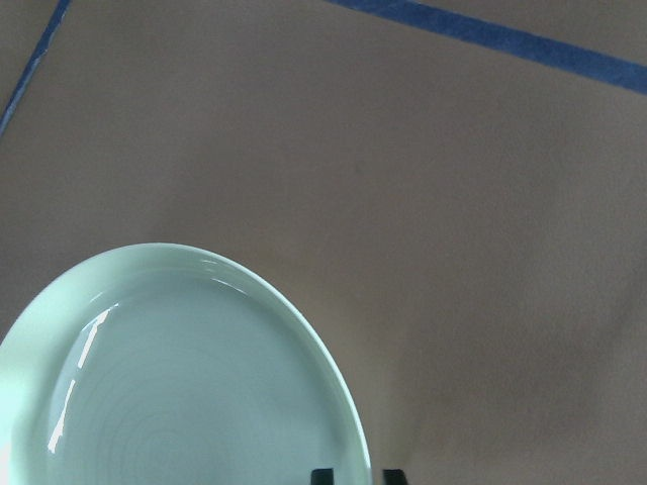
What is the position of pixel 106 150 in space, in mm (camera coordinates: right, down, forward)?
(-113, -49, 244)

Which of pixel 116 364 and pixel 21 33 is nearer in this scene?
pixel 116 364

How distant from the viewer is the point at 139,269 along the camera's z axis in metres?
0.212

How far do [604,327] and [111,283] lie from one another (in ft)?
0.666

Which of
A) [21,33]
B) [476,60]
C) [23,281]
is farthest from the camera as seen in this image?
[21,33]

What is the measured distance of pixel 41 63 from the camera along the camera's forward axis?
10.67 inches

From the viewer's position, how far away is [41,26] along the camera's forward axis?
0.890ft

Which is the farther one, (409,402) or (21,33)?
(21,33)

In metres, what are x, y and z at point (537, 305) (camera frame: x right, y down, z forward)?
(0.078, 0.022, 0.171)

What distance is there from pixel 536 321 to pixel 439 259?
0.041 meters

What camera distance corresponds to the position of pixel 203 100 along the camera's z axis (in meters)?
0.226

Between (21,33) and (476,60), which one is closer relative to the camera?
(476,60)

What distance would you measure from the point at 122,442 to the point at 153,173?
0.128m

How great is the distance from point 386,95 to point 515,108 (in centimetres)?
5.1

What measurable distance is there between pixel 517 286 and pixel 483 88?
0.079m

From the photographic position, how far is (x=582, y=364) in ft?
0.541

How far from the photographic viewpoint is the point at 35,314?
0.702 ft

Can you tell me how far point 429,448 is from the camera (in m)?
0.176

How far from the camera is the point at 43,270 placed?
248mm

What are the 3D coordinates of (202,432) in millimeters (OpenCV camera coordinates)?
(-52, 82, 203)

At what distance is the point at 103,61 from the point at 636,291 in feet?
0.886

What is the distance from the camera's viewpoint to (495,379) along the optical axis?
0.565ft

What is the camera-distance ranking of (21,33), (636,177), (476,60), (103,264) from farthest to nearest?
1. (21,33)
2. (103,264)
3. (476,60)
4. (636,177)
